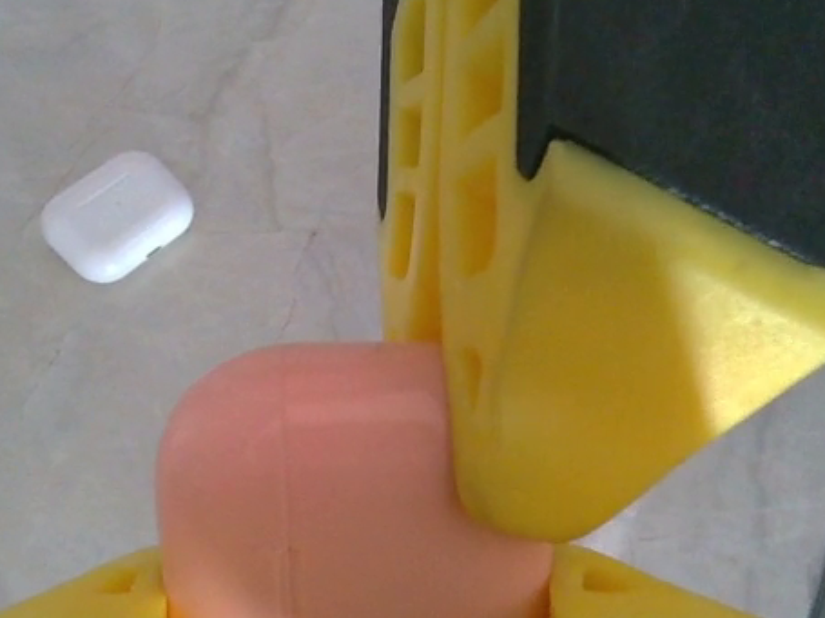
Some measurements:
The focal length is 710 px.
width of the white case at x=116, y=212 less than 1 inch? Reply YES or NO.
NO.
Would the white case at x=116, y=212 need to be nudged right or left to be horizontally centred in the image?
Right.
